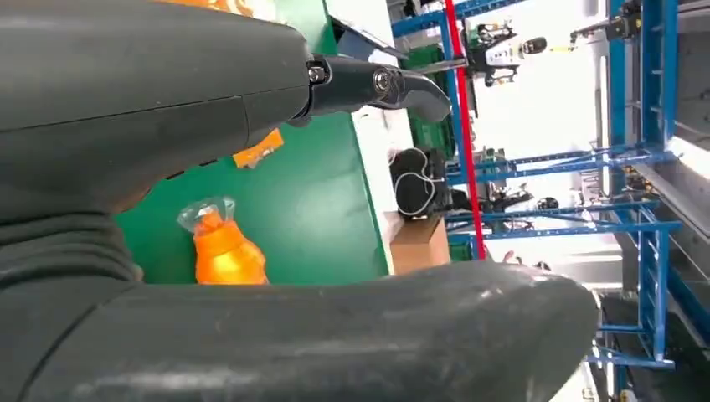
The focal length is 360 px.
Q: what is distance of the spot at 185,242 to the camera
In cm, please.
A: 42.4 cm.
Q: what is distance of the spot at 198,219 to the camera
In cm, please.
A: 39.8 cm.
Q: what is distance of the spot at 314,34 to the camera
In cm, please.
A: 74.6 cm.
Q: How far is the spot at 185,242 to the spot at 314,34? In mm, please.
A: 524 mm.
